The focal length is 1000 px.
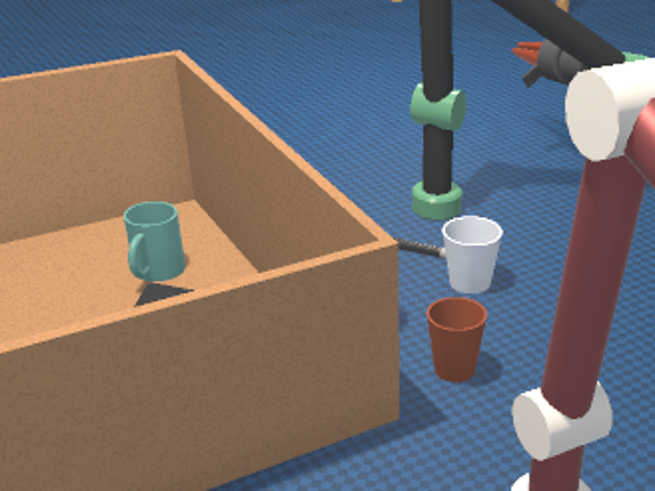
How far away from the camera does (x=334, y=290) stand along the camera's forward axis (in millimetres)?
962

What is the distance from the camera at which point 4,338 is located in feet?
4.08

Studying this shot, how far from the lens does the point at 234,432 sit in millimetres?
985

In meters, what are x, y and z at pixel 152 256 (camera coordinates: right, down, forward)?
(-0.218, 0.017, 1.322)

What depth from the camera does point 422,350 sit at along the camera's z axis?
3.904 feet

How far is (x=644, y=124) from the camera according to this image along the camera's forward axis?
0.65 m

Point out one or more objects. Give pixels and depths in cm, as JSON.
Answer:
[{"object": "mug", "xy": [154, 242], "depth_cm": 131.3}, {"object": "cup", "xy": [456, 344], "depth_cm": 109.6}]

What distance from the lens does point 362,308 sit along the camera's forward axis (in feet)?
3.24

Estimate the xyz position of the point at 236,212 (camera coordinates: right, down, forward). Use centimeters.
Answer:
(-11.7, -4.1, 136.8)

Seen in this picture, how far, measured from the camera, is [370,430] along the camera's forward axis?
106.7cm

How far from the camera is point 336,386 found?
101.8 cm
